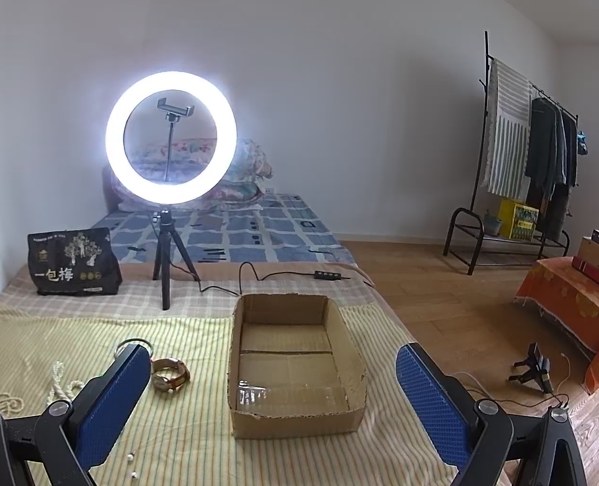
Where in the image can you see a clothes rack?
(517, 158)

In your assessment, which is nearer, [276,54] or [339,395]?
[339,395]

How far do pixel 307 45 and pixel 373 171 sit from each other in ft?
3.03

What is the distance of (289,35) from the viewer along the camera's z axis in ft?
4.79

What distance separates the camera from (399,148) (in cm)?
185.0

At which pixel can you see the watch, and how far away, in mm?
(169, 374), 379 mm

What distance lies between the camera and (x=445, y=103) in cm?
176.7

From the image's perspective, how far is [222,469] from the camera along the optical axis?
25.1cm

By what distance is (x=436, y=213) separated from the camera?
81.85 inches

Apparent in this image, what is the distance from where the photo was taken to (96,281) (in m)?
0.53

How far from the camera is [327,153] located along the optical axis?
1.79 m

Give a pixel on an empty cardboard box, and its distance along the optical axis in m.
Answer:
(296, 363), 0.434 m

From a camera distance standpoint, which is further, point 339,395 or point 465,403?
point 339,395

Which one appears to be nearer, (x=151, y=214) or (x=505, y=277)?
(x=151, y=214)

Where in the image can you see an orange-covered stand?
(584, 305)

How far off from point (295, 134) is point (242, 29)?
0.76m

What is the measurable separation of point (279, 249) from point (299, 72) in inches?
48.14

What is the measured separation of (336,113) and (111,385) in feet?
6.11

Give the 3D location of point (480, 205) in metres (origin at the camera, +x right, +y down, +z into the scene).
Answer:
(1.369, -0.296, 1.908)

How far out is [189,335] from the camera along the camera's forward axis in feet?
1.54

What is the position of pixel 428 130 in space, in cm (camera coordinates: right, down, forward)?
(92.0, -79.9, 182.6)
